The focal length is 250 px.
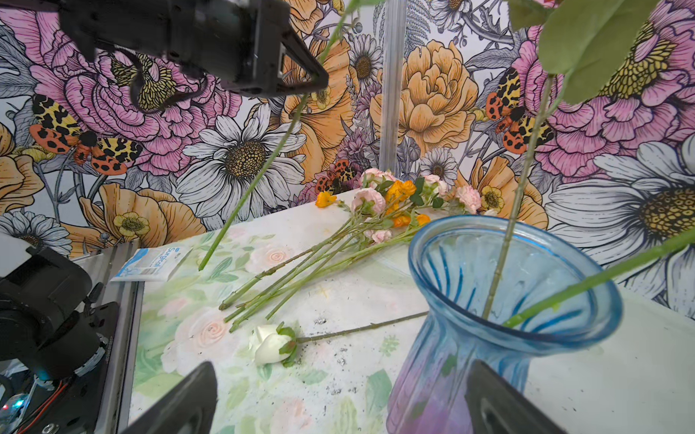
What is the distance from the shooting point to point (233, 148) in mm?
622

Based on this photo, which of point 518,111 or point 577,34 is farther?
point 518,111

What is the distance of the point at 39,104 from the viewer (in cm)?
43.5

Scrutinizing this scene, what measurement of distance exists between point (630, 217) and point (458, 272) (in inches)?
17.56

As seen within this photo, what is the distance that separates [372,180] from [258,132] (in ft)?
1.051

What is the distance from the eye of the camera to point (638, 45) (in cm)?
38.3

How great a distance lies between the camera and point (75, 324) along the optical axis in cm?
30.1

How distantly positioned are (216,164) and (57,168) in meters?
0.273

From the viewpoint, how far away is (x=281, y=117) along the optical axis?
655 millimetres

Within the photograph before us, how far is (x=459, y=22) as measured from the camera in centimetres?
58.8

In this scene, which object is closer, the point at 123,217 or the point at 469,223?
the point at 469,223

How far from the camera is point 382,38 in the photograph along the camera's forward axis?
72.3 centimetres

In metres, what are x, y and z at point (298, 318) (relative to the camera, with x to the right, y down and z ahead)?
(-0.077, 0.148, 0.386)

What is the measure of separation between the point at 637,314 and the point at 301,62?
1.871 ft

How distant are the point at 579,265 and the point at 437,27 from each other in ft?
2.195

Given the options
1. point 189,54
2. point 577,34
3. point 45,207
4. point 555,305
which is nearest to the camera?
point 555,305

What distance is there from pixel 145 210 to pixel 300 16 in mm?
543

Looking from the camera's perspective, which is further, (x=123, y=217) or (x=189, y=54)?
(x=123, y=217)

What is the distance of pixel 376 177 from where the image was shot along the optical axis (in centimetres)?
70.6

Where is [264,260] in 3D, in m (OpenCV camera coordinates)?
(-0.169, 0.083, 0.506)

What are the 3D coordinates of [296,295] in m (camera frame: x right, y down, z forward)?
(-0.087, 0.126, 0.426)

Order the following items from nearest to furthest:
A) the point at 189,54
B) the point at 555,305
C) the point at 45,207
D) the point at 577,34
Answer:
the point at 555,305
the point at 577,34
the point at 189,54
the point at 45,207

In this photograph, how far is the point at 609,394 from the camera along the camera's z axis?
0.289m
